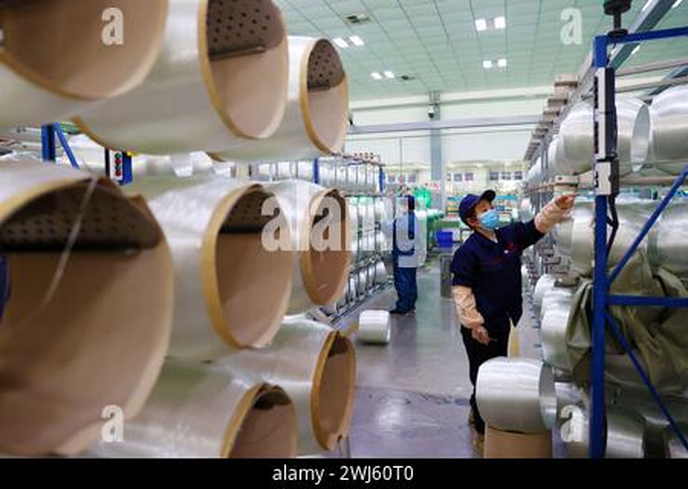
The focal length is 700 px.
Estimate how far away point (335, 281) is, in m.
2.517
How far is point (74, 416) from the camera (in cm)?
178.4
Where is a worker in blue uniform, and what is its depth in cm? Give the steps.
Pixel: (494, 280)
Edges: (476, 448), (494, 194)
Size in the image = sqrt((494 - 476)^2 + (448 - 194)^2) = 255 px
Real size ≈ 164.0 cm
Depth = focal length * real size / size in the image = 700 * 164.0 / 255 = 450.2 cm
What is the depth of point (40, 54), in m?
1.721
